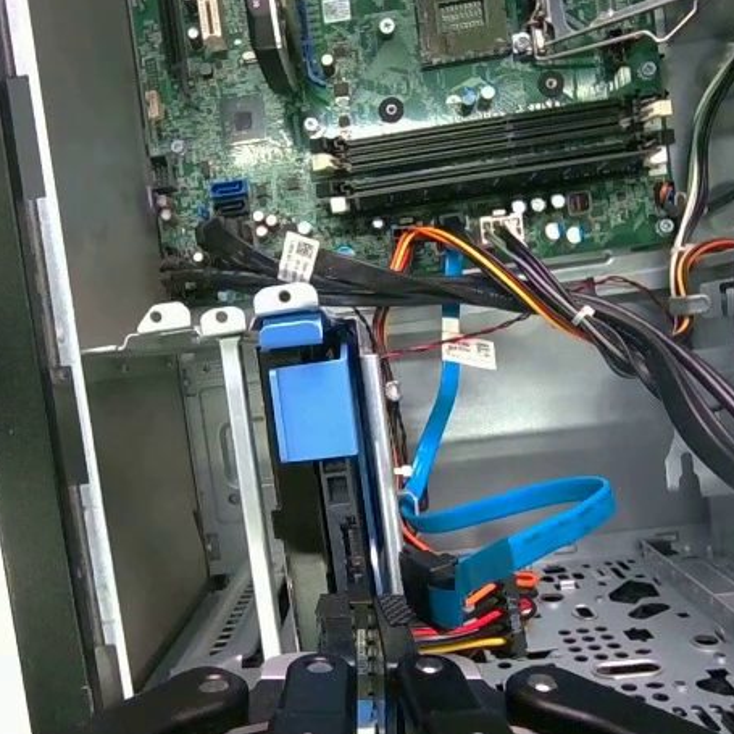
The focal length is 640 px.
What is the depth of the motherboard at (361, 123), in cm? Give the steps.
Physical size ≈ 24.2 cm
Edges: (149, 123), (665, 123)
Apparent size = 665 − 149 = 516 px
Distance from the camera = focal length × physical size / apparent size = 640 × 24.2 / 516 = 30.0 cm
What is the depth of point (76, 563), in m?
0.169
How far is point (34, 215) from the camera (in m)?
0.167
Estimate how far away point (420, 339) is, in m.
0.331
